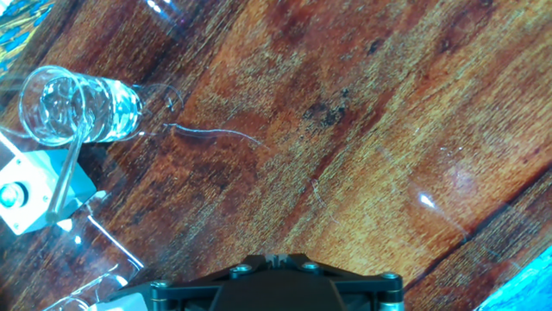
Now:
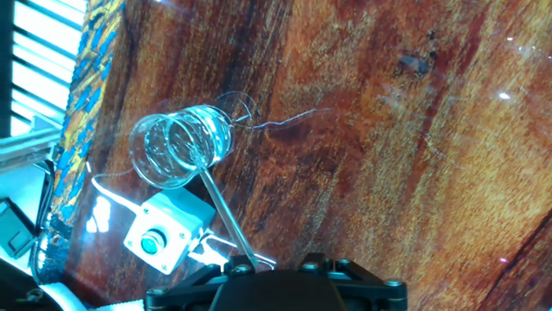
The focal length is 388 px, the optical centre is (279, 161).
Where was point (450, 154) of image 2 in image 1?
[330, 205]
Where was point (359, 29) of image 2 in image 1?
[285, 65]
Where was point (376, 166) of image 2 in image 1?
[263, 195]
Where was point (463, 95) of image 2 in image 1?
[356, 156]
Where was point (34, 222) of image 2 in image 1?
out of view
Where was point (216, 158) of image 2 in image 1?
[111, 134]
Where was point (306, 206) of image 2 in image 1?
[187, 213]
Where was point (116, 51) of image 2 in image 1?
[57, 4]
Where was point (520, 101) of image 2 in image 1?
[403, 177]
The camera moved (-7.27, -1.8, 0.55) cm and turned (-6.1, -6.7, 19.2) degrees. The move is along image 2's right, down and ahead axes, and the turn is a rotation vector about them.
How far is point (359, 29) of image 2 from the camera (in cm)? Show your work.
Same point in image 1: (285, 65)
Lens distortion: small
Without the rotation = (285, 65) rotated by (6.1, 6.7, -19.2) degrees = (291, 16)
Shift in x = 291 - 359 = -68 px
Pixels from centre = 291 - 279 = 12 px
Depth = (focal length · move right - pixels from centre · move ahead) / shift = (388 · (-7.27) - 12 · 0.55) / (-68) = (-2820.76 - 6.6) / (-68) = -2827.36 / (-68) = 41.6 cm
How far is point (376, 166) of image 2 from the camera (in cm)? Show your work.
Same point in image 1: (263, 195)
Lens distortion: small
Without the rotation = (263, 195) rotated by (6.1, 6.7, -19.2) degrees = (313, 150)
Shift in x = 313 - 376 = -63 px
Pixels from centre = 313 - 279 = 34 px
Depth = (focal length · move right - pixels from centre · move ahead) / shift = (388 · (-7.27) - 34 · 0.55) / (-63) = (-2820.76 - 18.7) / (-63) = -2839.46 / (-63) = 45.1 cm
